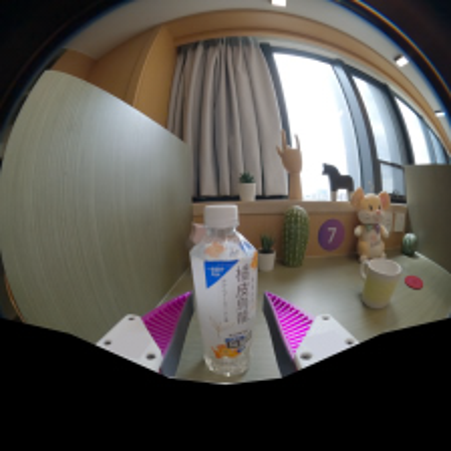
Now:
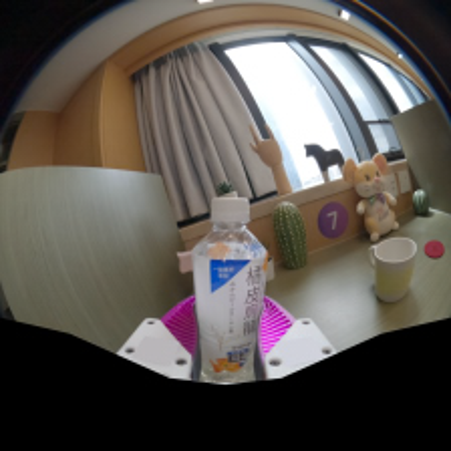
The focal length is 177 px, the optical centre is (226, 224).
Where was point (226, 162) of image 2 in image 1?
[247, 155]
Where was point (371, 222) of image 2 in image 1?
[363, 245]
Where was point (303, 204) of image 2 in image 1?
[310, 213]
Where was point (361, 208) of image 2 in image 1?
[358, 231]
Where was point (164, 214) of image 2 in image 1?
[185, 184]
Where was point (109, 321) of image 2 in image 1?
[121, 273]
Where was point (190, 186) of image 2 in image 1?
[207, 166]
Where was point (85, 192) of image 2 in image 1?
[133, 135]
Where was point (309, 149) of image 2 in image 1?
[326, 169]
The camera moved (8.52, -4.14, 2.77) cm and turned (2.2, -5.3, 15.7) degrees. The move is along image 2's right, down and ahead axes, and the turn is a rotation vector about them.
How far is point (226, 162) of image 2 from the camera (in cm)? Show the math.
Same point in image 1: (247, 155)
Lens distortion: too large to triangulate
Depth by eye ≈ 79.7 cm
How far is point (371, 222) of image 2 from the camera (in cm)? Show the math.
Same point in image 1: (363, 245)
Lens distortion: too large to triangulate
Depth by eye ≈ 38.6 cm
